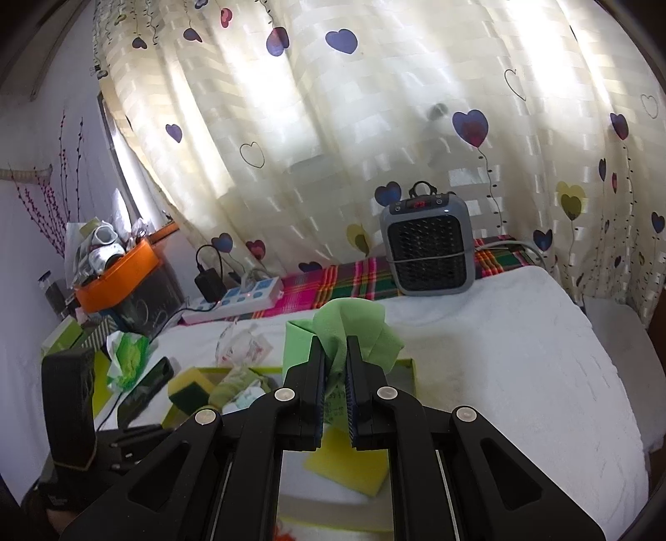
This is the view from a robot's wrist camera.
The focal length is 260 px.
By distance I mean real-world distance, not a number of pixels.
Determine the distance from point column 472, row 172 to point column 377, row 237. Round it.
21 centimeters
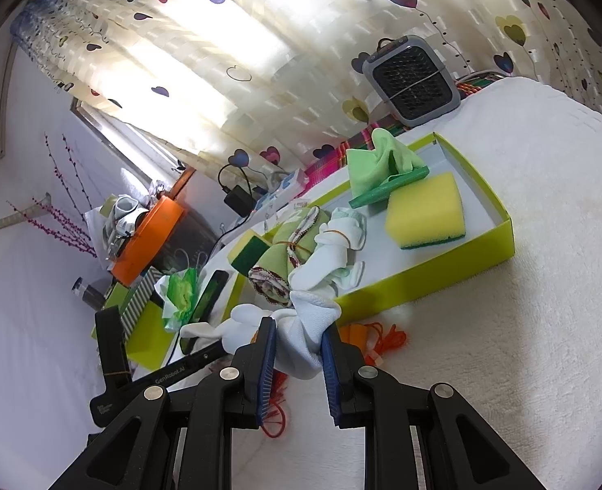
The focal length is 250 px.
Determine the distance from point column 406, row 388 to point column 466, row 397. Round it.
7 centimeters
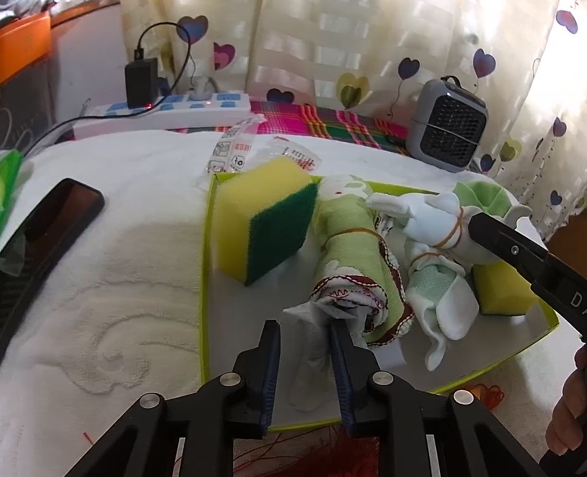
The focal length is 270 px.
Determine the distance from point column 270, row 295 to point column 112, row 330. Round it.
10 centimeters
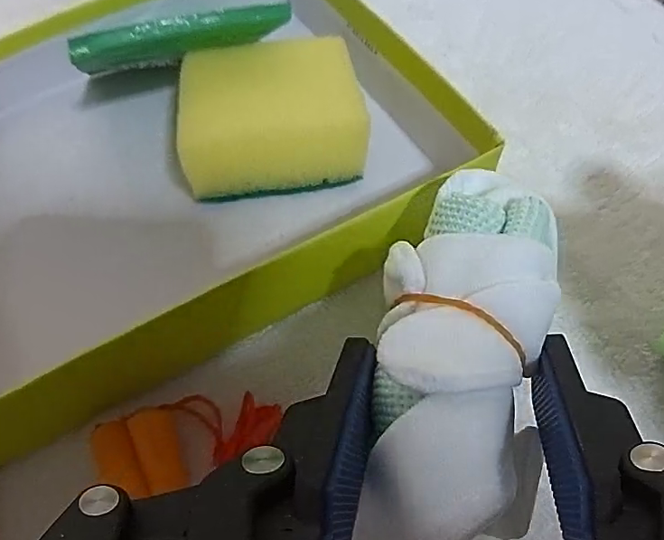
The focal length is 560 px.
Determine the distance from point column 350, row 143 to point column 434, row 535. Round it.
11 centimeters
